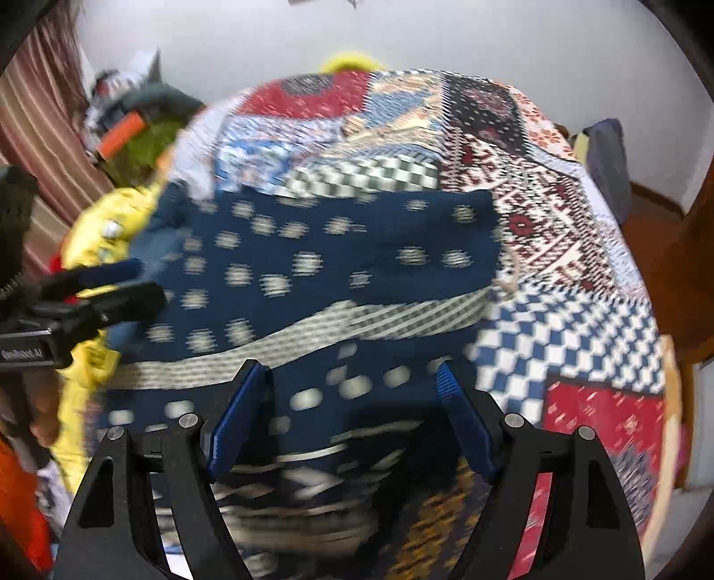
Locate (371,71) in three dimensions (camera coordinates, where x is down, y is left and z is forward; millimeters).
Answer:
(-457, -47, 426)

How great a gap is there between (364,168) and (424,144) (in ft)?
0.25

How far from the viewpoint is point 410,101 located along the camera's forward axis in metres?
0.33

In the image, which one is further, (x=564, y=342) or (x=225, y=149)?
(x=225, y=149)

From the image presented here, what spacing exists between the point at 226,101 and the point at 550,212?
587 millimetres

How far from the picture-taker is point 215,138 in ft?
1.21

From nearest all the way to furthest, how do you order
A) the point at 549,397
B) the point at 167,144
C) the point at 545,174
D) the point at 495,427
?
the point at 495,427
the point at 549,397
the point at 545,174
the point at 167,144

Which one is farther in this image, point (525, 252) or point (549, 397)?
point (525, 252)

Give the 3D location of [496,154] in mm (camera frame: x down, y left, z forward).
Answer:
(-185, -194, 289)

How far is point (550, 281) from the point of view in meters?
0.21

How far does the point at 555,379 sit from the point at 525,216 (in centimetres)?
19.8

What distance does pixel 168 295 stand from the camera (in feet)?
0.45

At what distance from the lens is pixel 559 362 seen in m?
0.14

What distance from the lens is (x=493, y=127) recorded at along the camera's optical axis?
30.3 cm

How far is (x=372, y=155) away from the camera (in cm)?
28.7

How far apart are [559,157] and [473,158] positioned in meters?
0.18

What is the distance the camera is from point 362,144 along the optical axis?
0.32 meters

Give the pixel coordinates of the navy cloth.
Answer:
[321,259]
